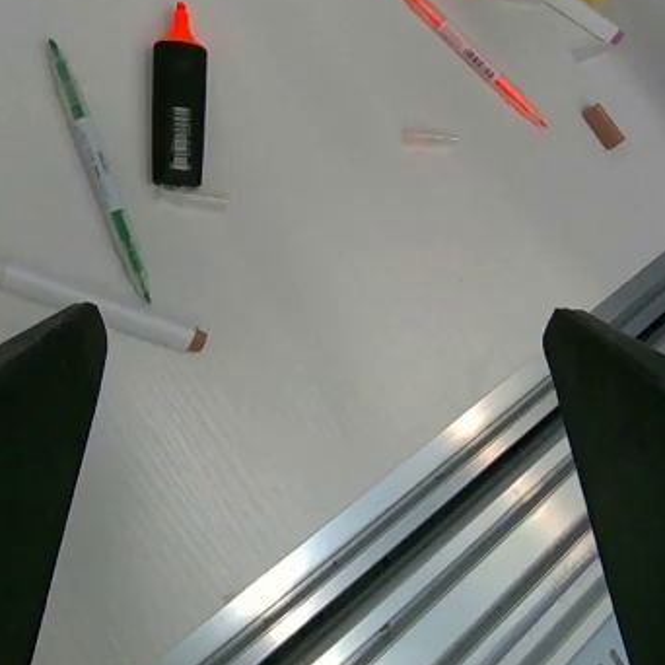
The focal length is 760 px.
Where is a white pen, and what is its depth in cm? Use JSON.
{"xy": [137, 321], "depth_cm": 34.0}
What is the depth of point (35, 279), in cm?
33.0
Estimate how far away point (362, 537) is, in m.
0.363
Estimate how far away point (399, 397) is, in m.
0.390
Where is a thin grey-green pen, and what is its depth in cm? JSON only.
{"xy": [96, 166], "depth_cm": 35.2}
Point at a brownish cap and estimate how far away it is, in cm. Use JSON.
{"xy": [603, 125], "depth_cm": 49.4}
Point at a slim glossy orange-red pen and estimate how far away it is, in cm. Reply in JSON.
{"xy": [465, 49], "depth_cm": 46.7}
